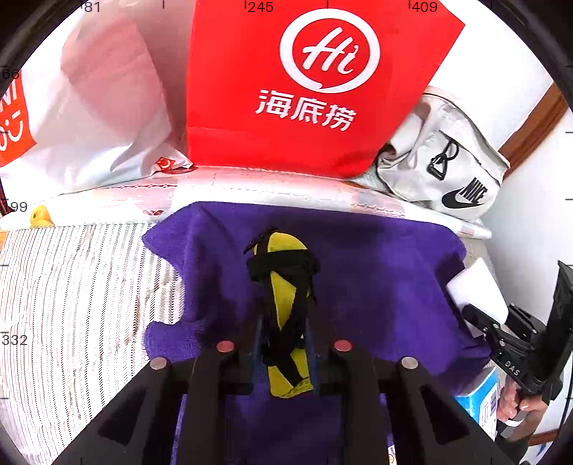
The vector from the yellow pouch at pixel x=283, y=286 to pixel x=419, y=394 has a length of 8.5 cm.
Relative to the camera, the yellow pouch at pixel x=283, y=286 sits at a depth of 11.6 cm.
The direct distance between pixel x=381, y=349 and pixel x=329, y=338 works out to 12.9 cm.
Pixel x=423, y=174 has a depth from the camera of 24.5 cm.
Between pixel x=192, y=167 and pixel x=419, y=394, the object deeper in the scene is pixel x=192, y=167.
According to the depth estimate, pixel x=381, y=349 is 17.5 cm from the camera.
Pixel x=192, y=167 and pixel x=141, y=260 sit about 11.8 cm from each other.
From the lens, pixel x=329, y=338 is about 8.5 cm away.
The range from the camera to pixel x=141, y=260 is 16.1 cm.
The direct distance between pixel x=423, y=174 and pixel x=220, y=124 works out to 26.1 cm.
